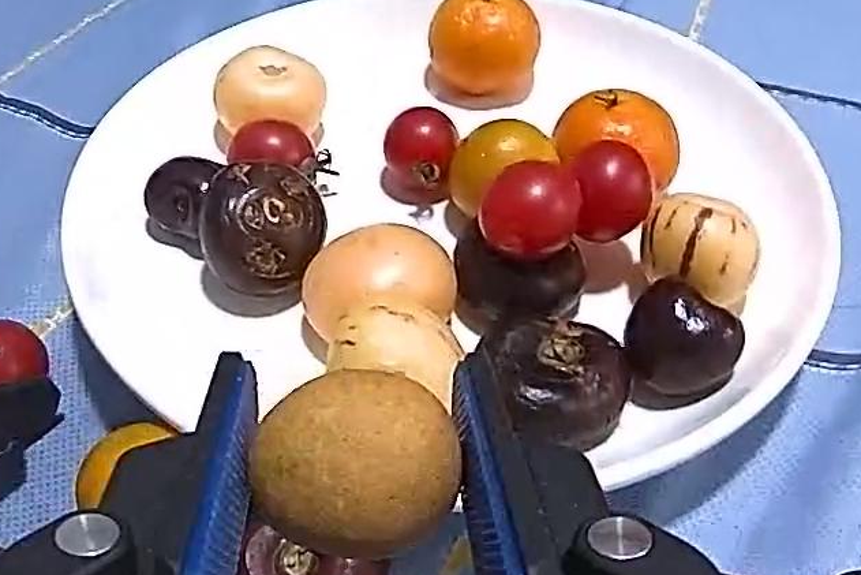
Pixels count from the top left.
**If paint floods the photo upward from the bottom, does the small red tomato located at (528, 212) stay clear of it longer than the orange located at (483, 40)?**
no

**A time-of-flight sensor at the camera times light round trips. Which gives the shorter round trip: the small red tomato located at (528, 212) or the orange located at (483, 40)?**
the small red tomato

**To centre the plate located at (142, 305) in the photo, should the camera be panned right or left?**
left

